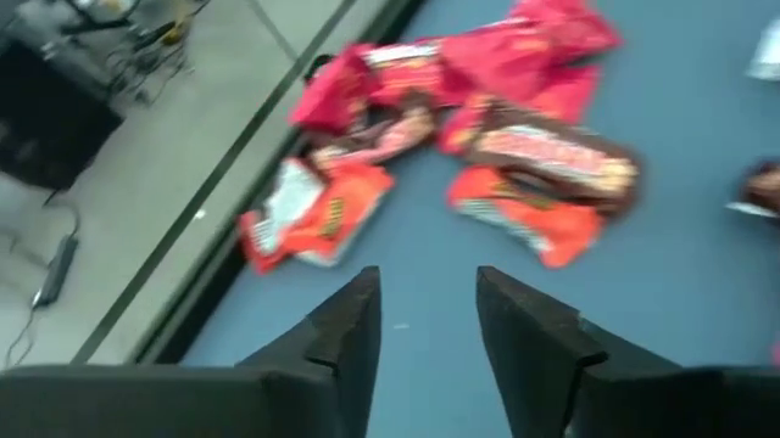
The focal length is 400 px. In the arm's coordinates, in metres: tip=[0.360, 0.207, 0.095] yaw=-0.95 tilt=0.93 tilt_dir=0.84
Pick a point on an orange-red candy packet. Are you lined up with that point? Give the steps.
Orange-red candy packet: at (558, 225)
Spot straight below the gripper: (470, 363)
Gap right in the image: about 0.050 m
Gap up in the image: about 0.059 m
Image right, in the arm's axes = (cos(yaw), sin(yaw)) = (cos(-0.95), sin(-0.95)) = (0.582, -0.813)
Image up, in the arm's axes = (-sin(yaw), cos(yaw)) = (0.813, 0.582)
Move = gap right * image right + gap up * image up = 0.050 * (0.582, -0.813) + 0.059 * (0.813, 0.582) = (0.077, -0.006) m
Target = tip + move = (0.360, 0.207) + (0.077, -0.006) = (0.437, 0.201) m
Distance to move = sqrt(0.077^2 + (-0.006)^2) = 0.077 m
Lined up (within 0.02 m)? 0.077 >= 0.02, so no
